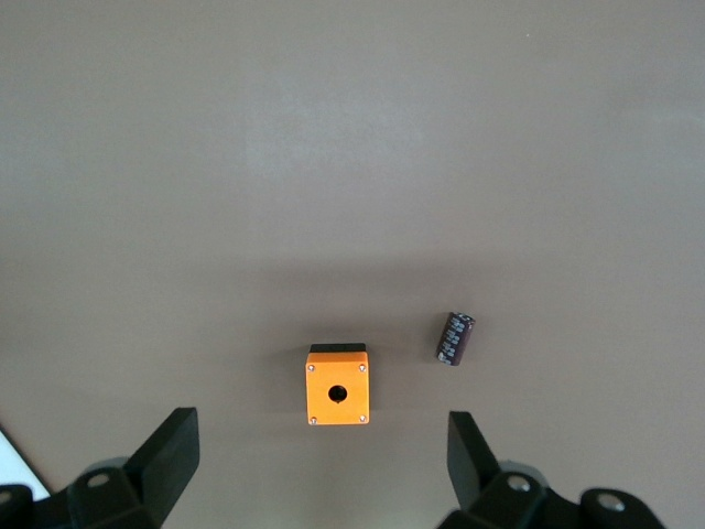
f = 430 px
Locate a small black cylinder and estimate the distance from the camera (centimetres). x=456, y=337, 52.8 cm
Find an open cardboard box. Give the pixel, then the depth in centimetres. There isn't an open cardboard box in this view.
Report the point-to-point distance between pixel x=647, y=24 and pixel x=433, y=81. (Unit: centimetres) Approx. 25.3 cm.
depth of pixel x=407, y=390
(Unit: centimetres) Approx. 56.7 cm.
